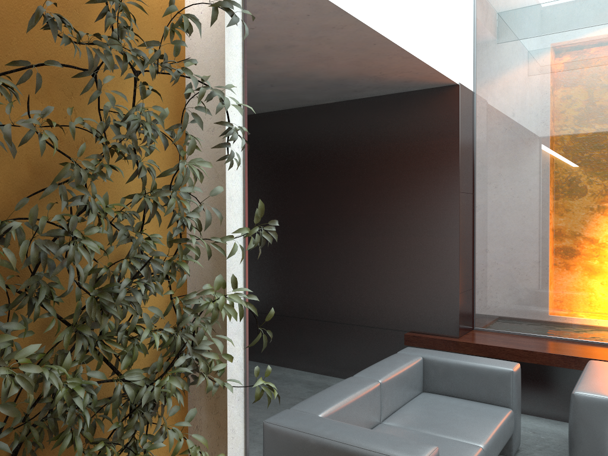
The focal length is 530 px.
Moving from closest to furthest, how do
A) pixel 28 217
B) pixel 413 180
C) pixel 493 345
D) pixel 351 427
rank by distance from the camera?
1. pixel 28 217
2. pixel 351 427
3. pixel 493 345
4. pixel 413 180

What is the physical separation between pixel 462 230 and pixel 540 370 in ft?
4.63

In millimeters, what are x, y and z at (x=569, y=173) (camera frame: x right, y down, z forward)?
(2451, -507, 4858)

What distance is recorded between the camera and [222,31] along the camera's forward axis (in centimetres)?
232

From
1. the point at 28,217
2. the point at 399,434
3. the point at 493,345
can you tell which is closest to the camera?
the point at 28,217

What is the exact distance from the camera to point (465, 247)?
512 cm

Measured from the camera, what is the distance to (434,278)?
16.7ft

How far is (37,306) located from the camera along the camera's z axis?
1712mm

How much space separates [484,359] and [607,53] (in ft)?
9.66

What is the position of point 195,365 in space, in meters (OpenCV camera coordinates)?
(-0.42, 0.53, 2.01)

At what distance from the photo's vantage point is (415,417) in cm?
357

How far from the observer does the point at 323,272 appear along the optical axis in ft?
19.1

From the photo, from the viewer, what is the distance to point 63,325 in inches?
77.5

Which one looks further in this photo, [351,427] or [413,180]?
[413,180]

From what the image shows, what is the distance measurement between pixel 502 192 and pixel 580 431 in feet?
8.34

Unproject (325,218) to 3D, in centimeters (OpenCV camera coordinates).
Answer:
(23, -10, 580)

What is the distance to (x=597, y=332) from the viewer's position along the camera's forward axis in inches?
187

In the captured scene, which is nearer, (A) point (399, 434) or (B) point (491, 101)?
(A) point (399, 434)

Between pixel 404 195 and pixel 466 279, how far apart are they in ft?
3.39

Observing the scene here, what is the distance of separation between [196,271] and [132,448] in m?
0.81

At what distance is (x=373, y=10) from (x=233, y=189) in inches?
73.4

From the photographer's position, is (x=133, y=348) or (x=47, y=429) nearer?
(x=47, y=429)

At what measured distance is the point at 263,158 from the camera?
626cm
